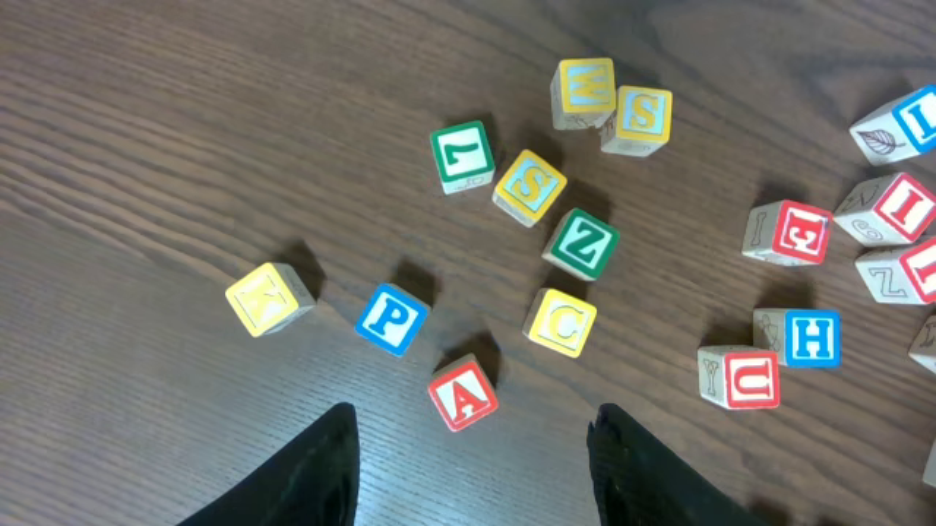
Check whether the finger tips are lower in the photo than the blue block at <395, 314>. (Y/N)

Y.

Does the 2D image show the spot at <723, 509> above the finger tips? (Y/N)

N.

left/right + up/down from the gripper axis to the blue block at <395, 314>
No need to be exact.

Go 0.04 m left and 0.07 m down.

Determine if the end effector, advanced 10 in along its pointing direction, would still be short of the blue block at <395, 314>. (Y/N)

N.

